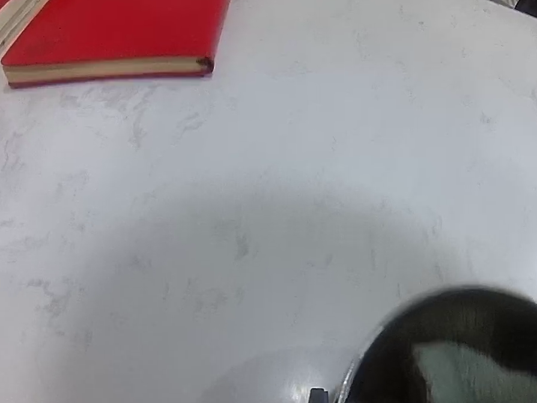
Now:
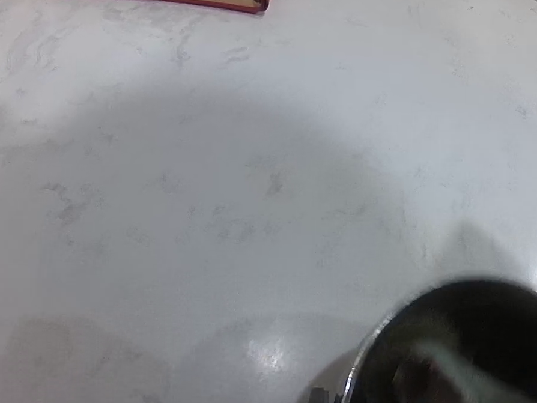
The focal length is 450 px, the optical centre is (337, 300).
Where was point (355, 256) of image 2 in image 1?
[328, 304]
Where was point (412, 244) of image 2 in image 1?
[385, 282]
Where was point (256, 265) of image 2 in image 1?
[233, 330]
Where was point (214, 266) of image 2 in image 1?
[194, 337]
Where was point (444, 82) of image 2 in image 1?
[400, 108]
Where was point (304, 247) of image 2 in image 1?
[277, 305]
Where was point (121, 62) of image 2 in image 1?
[83, 150]
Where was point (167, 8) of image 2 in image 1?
[119, 87]
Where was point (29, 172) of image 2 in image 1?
[13, 270]
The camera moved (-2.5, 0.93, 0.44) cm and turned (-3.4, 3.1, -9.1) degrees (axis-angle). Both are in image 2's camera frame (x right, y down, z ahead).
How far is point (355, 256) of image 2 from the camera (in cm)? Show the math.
Match in image 1: (328, 304)
Lens distortion: small
Corrected for the turn = (328, 304) rotated by (3.4, -3.1, 9.1) degrees = (305, 274)
Disparity in x = 305 - 355 = -50 px
Pixels from centre = 305 - 337 = -32 px
Depth = (focal length * move right - pixels from centre * move ahead) / disparity = (450 * (-2.5) - (-32) * 0.44) / (-50) = (-1125 - (-14.08)) / (-50) = -1110.92 / (-50) = 22.2 cm
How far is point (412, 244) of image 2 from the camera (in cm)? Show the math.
Match in image 1: (385, 282)
Lens distortion: small
Corrected for the turn = (385, 282) rotated by (3.4, -3.1, 9.1) degrees = (365, 261)
Disparity in x = 365 - 412 = -47 px
Pixels from centre = 365 - 337 = 28 px
Depth = (focal length * move right - pixels from centre * move ahead) / disparity = (450 * (-2.5) - 28 * 0.44) / (-47) = (-1125 - 12.32) / (-47) = -1137.32 / (-47) = 24.2 cm
